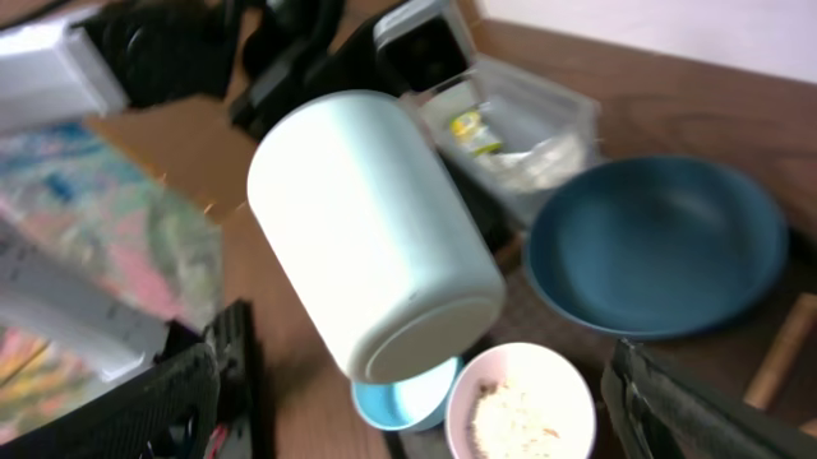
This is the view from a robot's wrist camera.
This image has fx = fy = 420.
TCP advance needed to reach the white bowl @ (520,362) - 217 millimeters
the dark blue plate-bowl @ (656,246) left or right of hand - right
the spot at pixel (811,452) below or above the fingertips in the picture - below
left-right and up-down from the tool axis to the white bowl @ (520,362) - right 103 millimeters, down 195 millimeters
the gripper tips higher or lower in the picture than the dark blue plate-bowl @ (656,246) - lower
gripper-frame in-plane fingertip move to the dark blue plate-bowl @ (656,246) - right 245 millimeters, down 114 millimeters
